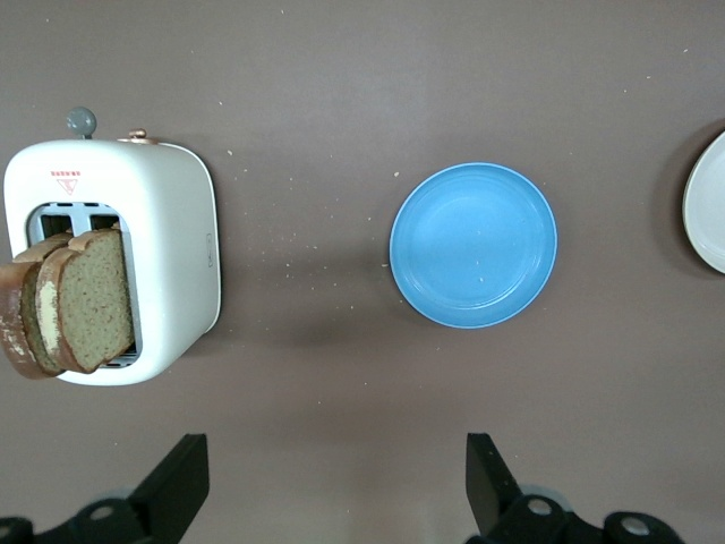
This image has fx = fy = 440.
**Question:** Suppose the left side of the image were blacked out. Would the blue plate at (474, 232) be hidden?
**Answer:** No

**Question:** If you stood in front of the camera, facing it, which way, right or left, would you turn your head to look straight at the white toaster at (147, 186)?
**Answer:** Right

